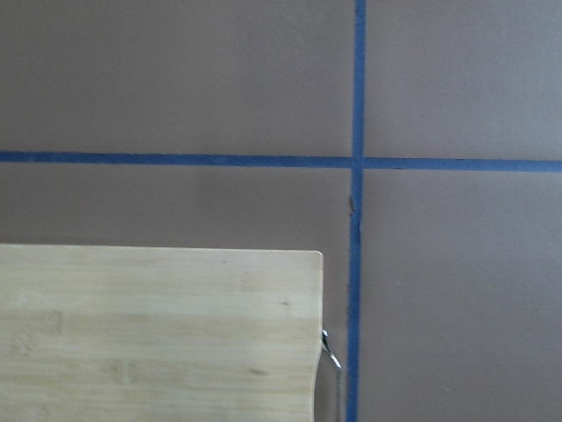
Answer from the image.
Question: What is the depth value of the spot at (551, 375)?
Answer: Around 353 mm

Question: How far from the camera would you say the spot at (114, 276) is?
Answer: Around 349 mm

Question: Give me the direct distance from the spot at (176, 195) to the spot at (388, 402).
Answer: Around 255 mm

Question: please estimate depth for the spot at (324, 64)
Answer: Around 377 mm

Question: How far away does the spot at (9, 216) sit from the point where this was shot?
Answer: Around 365 mm

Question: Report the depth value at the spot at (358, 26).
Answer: Around 379 mm

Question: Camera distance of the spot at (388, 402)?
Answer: Around 351 mm

